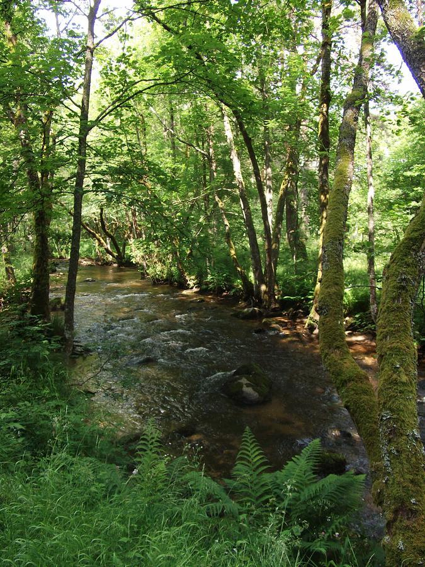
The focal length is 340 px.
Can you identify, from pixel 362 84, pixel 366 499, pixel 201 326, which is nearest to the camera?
pixel 362 84

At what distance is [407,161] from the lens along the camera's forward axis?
55.0 ft

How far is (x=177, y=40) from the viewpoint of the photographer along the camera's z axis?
7.38 metres

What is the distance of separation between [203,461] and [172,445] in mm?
699

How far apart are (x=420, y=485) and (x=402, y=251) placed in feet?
5.44

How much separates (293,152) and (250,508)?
13930 mm

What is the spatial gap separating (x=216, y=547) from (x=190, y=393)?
576cm

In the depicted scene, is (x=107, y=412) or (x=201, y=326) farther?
(x=201, y=326)

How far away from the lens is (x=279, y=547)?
2.44 meters

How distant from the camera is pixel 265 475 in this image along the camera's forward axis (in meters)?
3.83

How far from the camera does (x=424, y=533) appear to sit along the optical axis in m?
2.00

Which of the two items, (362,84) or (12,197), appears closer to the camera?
(362,84)

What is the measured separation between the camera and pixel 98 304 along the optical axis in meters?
16.3

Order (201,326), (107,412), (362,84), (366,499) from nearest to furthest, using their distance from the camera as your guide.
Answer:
(362,84)
(366,499)
(107,412)
(201,326)

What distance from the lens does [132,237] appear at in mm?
28703

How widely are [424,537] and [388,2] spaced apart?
183 inches

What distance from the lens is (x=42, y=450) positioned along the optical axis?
397 cm

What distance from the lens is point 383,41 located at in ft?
31.8

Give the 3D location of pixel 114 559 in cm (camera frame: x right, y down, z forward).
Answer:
(-59, 166, 206)

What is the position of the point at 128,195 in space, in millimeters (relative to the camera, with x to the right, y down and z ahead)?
(-1878, -1970, 7703)

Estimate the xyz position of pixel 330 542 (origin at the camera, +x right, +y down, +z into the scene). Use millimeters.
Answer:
(1022, 2233, 2967)

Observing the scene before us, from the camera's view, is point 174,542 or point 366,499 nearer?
point 174,542

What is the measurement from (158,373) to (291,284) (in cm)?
814
